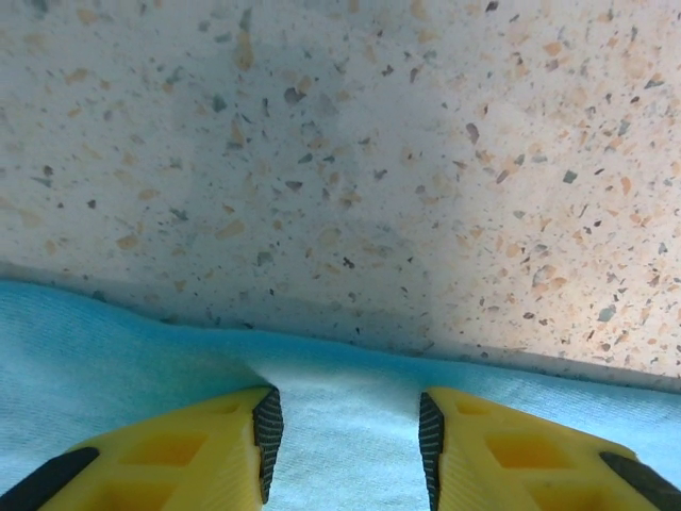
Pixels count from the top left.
Find the offset of the blue cloth at <88, 367> from the fingertip point, expressed in the gripper frame. -> It's 5.2 cm left, 1.5 cm up and 0.5 cm back.
